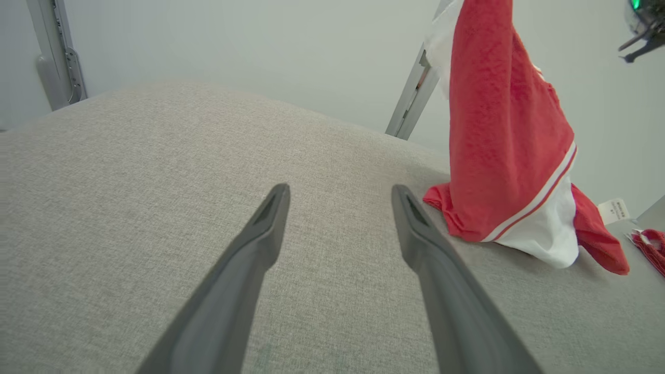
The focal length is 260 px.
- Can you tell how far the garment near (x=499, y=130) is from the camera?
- 215 millimeters.
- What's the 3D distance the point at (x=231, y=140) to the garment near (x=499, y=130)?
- 282 millimeters.
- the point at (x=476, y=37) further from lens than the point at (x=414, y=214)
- Yep.
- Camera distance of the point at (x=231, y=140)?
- 307 millimeters.
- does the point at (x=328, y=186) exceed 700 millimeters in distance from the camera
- Nope.
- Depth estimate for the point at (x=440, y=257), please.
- 72 millimeters.
